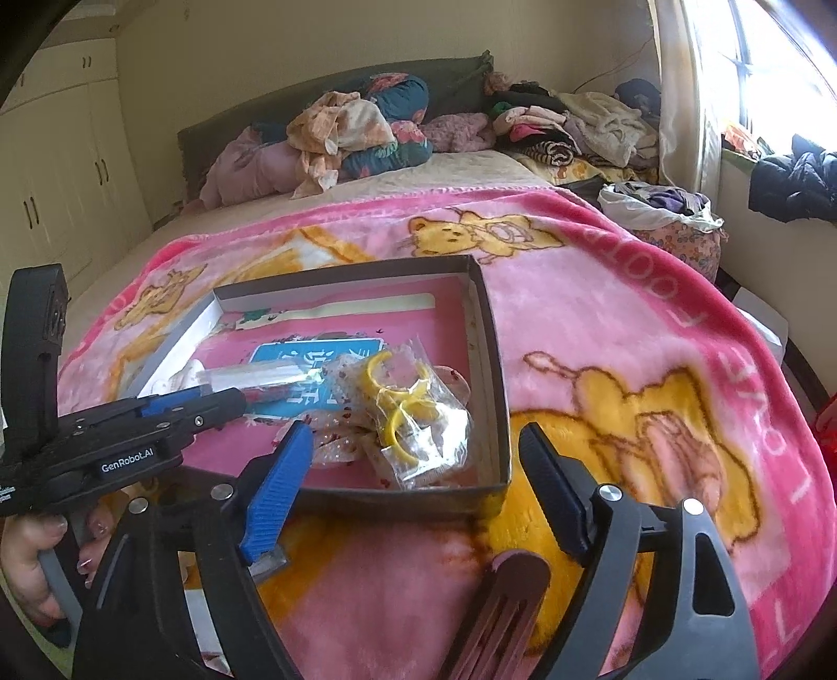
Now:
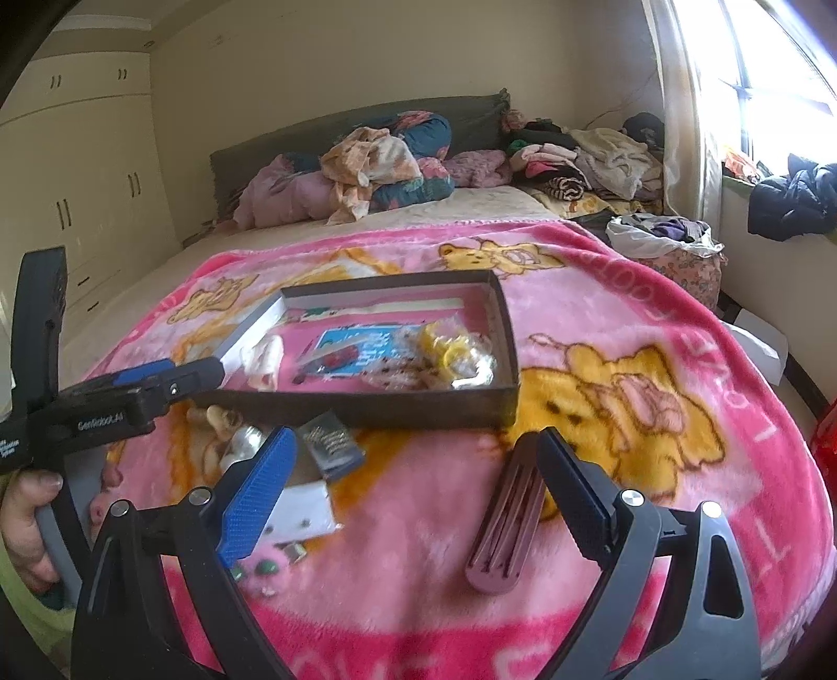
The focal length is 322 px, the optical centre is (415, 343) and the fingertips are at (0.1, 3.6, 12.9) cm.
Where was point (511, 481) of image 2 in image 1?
[490, 612]
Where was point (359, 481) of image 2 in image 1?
[286, 588]
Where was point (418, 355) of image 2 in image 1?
[358, 405]
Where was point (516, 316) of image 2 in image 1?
[505, 322]
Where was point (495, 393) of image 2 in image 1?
[469, 495]
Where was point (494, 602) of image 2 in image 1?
out of view
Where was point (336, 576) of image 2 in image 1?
out of view
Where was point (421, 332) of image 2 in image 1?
[363, 373]
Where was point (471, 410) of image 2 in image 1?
[435, 509]
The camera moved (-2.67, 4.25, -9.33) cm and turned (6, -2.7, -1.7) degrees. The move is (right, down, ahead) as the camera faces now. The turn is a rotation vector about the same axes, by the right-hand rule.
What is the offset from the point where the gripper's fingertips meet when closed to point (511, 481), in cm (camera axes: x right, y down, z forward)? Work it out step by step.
Match in image 1: (490, 612)
Lens distortion: too large to triangulate
Depth ≈ 17.7 cm
Right of the camera ≈ 5.8 cm
Down from the camera ≈ 8.4 cm
From the fingertips = (right, down, depth) − fingertips = (5.8, 8.4, 17.7) − (0.1, 3.6, 12.9) = (5.7, 4.8, 4.8) cm
Is that point where the fingertips would close? no
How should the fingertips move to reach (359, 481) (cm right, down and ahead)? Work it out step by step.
Match in image 1: (286, 588)
Lens distortion: too large to triangulate
Depth ≈ 20.3 cm
Right of the camera ≈ -3.9 cm
Down from the camera ≈ 9.4 cm
From the fingertips = (right, down, depth) − fingertips = (-3.9, 9.4, 20.3) − (0.1, 3.6, 12.9) = (-4.0, 5.8, 7.4) cm
Is that point where the fingertips would close? no
